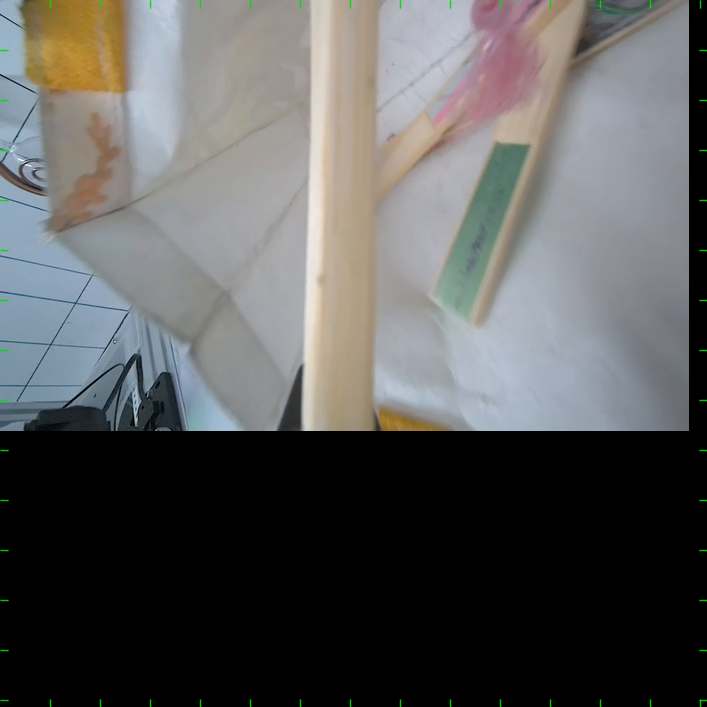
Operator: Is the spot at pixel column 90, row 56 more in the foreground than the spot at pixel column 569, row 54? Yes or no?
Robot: Yes
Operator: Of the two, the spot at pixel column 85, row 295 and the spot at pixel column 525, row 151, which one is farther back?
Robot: The spot at pixel column 85, row 295
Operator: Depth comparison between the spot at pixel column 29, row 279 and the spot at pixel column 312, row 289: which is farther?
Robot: The spot at pixel column 29, row 279
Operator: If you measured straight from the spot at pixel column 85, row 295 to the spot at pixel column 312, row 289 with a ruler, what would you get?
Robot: 27.0 in
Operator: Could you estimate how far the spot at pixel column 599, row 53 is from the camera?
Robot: 5.9 in
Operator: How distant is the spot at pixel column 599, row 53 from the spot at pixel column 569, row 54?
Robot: 0.5 in
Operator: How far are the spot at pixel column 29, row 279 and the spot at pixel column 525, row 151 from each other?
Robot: 27.5 in
